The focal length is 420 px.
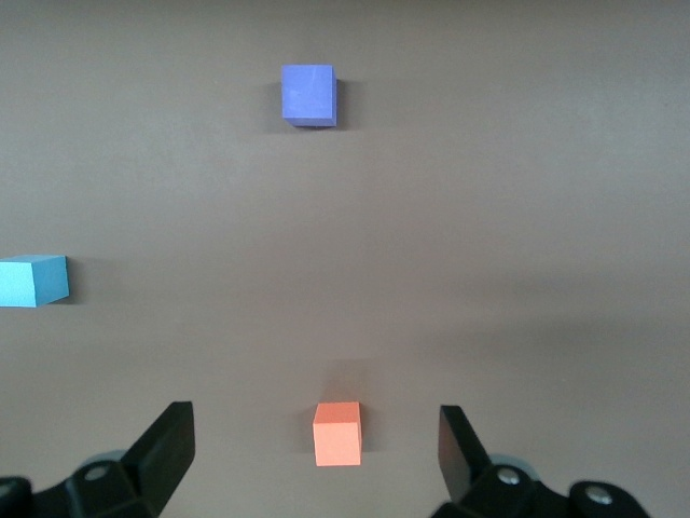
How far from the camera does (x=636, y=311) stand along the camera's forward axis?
1.865 feet

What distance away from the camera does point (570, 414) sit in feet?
1.962

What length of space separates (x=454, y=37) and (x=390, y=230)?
0.257 m

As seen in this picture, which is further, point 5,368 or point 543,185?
point 5,368

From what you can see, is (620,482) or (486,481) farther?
(620,482)

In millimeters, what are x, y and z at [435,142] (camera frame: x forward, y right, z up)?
(546, 114, 154)

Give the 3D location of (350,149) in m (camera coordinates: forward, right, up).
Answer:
(0.552, 0.004, 0.147)

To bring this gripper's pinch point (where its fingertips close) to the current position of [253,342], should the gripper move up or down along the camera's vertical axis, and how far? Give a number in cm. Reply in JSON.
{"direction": "down", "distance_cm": 5.9}

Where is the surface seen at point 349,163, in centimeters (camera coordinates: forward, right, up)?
(55.5, 0.3, 12.9)

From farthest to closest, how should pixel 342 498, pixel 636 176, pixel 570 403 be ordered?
pixel 342 498 → pixel 570 403 → pixel 636 176

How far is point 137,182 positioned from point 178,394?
314 mm

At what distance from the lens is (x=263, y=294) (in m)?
0.591

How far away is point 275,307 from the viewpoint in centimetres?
59.3

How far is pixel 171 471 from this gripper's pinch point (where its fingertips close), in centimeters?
5.6

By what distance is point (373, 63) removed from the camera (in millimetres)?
533

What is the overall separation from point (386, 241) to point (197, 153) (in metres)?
0.281

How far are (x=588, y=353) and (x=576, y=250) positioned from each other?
5.83 inches

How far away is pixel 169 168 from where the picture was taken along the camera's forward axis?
56.7cm

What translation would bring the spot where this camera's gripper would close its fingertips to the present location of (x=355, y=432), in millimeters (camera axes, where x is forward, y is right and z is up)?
(397, 21, -171)

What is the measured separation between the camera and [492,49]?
1.717 feet

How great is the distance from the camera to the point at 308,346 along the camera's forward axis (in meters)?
0.600

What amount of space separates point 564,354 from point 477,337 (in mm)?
126

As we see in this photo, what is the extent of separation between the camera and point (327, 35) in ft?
1.738

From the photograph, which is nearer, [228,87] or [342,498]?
[228,87]

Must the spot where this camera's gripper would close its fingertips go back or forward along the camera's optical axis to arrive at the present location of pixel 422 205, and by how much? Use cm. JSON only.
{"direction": "forward", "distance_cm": 39.6}

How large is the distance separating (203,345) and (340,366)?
20.2cm

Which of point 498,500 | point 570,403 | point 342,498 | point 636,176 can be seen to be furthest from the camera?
point 342,498
